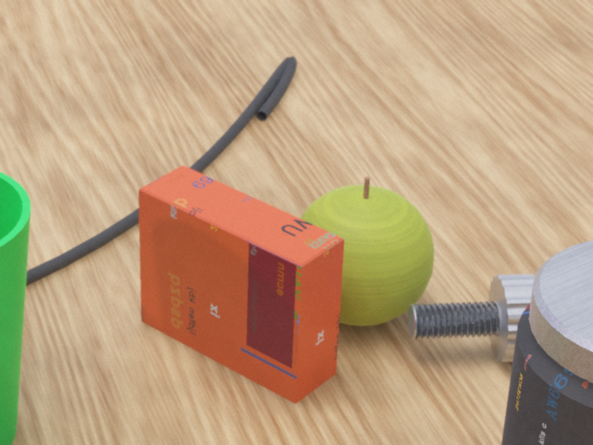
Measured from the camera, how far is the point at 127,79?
90.8 centimetres

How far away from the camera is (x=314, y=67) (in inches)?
36.66

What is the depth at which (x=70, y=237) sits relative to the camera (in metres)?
0.762

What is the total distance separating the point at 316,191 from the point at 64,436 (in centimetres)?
22.6

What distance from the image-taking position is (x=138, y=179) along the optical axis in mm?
811

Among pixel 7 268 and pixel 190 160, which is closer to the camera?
pixel 7 268

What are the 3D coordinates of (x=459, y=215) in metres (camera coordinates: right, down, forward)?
(0.083, -0.004, 0.793)

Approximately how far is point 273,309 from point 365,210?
2.70 inches

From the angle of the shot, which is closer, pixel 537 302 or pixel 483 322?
pixel 537 302

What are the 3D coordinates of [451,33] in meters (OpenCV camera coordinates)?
(0.097, -0.118, 0.978)

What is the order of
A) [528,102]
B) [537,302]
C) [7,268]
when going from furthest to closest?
[528,102] → [7,268] → [537,302]

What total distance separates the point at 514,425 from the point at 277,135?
1.199ft

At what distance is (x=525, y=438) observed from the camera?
514mm

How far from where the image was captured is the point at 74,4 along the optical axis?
3.263ft

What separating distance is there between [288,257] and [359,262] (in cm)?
5.6

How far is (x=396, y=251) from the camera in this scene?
0.674 metres

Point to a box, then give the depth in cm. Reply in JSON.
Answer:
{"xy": [240, 282], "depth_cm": 64.8}

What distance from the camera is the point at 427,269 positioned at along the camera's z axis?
688mm
